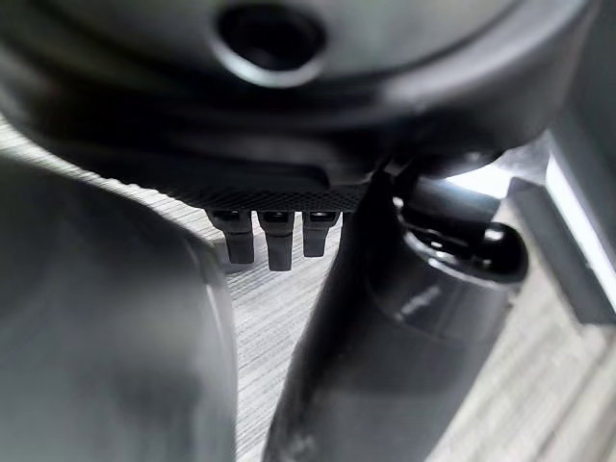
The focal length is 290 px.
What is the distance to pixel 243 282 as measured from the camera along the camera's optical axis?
1.806 ft

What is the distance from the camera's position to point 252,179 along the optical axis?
0.07 m

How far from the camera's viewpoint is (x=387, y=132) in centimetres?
5.5

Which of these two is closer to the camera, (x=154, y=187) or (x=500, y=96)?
(x=500, y=96)

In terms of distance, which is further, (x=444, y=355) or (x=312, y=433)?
(x=312, y=433)

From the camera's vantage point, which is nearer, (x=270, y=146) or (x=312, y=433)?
(x=270, y=146)

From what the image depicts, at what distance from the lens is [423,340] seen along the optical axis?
0.220ft

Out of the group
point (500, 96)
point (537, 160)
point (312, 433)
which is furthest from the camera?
point (312, 433)

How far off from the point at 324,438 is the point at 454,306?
2.39 inches

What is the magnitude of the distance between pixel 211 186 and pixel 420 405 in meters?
0.08

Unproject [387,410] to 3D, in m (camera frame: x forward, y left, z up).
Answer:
(0.077, -0.017, -0.044)

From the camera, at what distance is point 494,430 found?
25.75 inches

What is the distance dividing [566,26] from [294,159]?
47 millimetres

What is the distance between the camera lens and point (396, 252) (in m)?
0.06

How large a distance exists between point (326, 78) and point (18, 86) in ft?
0.17

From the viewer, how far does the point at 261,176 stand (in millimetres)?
68

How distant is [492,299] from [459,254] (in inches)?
0.45

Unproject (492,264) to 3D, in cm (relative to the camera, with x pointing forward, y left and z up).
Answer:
(6.6, -3.8, -0.5)

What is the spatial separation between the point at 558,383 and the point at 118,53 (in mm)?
1002

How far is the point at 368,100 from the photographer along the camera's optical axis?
5.0 cm

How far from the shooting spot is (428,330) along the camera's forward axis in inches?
2.59

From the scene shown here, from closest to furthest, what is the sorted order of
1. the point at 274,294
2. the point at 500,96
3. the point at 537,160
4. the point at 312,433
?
the point at 500,96 < the point at 537,160 < the point at 312,433 < the point at 274,294

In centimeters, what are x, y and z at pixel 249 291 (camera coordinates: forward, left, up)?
(55.4, 13.6, -9.2)
